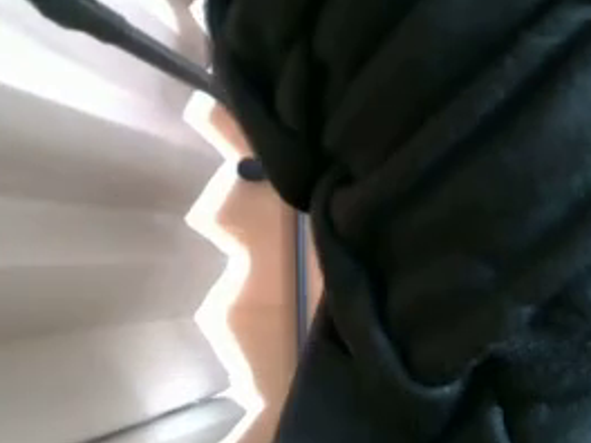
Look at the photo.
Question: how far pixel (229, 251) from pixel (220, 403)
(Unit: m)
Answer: ~0.27 meters

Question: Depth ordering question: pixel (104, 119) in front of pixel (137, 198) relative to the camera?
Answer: Yes

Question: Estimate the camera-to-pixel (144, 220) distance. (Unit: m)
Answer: ~1.21 meters

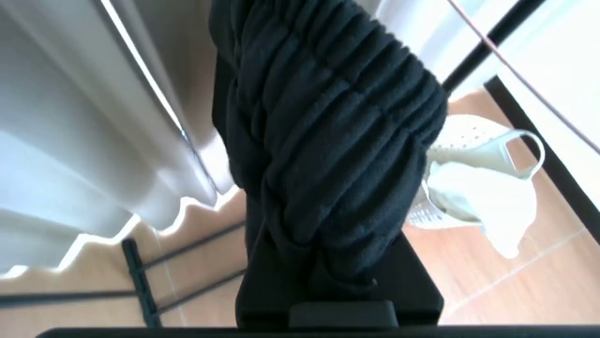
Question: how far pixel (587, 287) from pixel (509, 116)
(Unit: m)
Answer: ~0.80 meters

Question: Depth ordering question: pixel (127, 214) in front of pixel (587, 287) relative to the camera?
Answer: Yes

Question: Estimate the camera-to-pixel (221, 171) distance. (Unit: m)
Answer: ~1.03 meters

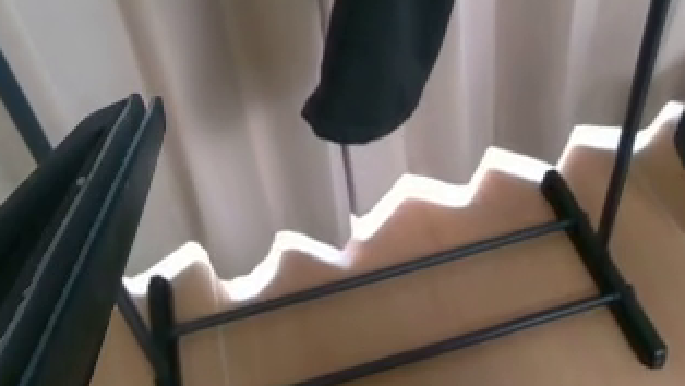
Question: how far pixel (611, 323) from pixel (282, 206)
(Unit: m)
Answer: ~0.61 meters

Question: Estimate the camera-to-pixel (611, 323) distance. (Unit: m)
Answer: ~1.19 meters

